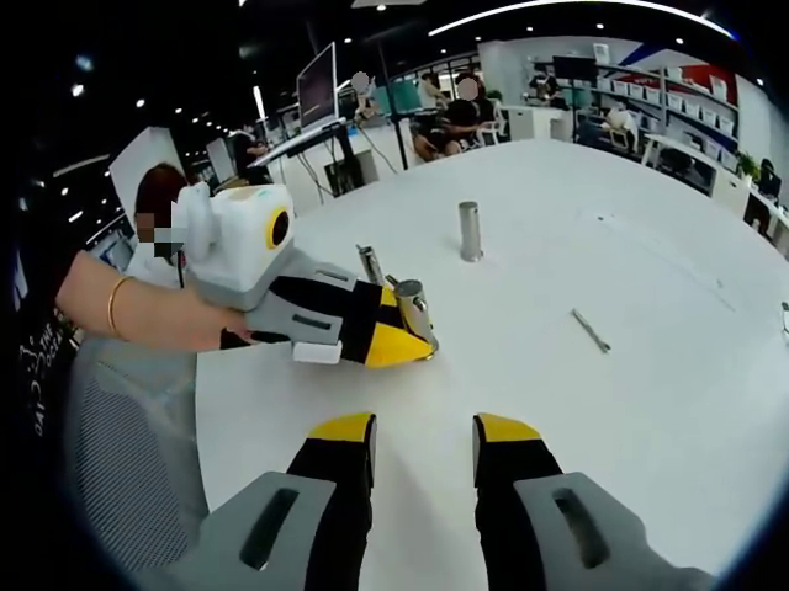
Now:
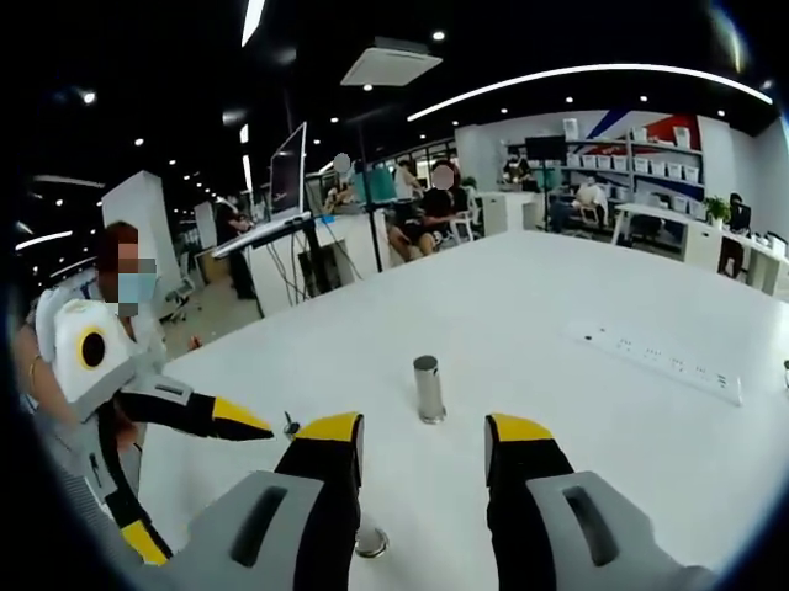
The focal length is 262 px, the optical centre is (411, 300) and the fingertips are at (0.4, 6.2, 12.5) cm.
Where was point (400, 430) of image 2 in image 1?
[443, 265]
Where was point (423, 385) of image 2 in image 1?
[465, 225]
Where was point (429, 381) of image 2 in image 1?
[470, 220]
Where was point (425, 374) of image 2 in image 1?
[467, 213]
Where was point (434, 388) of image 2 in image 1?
[474, 228]
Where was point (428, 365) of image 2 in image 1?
[470, 205]
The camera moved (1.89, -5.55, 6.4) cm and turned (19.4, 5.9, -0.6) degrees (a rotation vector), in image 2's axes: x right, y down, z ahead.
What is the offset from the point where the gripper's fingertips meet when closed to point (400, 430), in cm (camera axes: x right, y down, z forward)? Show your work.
Same point in image 1: (443, 265)
Lens distortion: too large to triangulate
Estimated depth ≈ 21.6 cm
Right of the camera ≈ -1.0 cm
Down from the camera ≈ 11.7 cm
From the fingertips = (right, down, depth) - fingertips = (-1.0, 11.7, 21.6) - (0.4, 6.2, 12.5) = (-1.4, 5.5, 9.1) cm
Between the fingers? no
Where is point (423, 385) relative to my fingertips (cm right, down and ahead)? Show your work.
Same point in image 1: (465, 225)
Lens distortion: too large to triangulate
Estimated depth ≈ 20.3 cm
Right of the camera ≈ 1.0 cm
Down from the camera ≈ 6.8 cm
From the fingertips = (right, down, depth) - fingertips = (1.0, 6.8, 20.3) - (0.4, 6.2, 12.5) = (0.6, 0.6, 7.8) cm
Between the fingers? no
